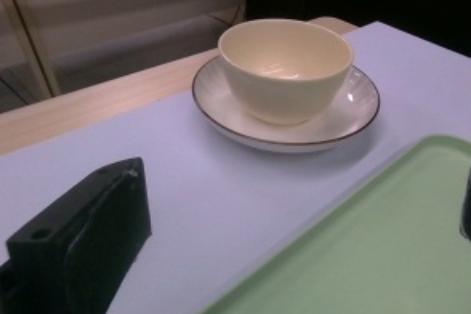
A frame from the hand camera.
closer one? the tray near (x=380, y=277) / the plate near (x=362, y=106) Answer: The tray
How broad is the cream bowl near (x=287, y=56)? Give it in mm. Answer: About 101 millimetres
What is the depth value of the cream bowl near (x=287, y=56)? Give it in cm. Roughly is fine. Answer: About 36 centimetres
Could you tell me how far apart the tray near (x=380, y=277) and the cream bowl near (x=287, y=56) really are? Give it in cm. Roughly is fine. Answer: About 23 centimetres
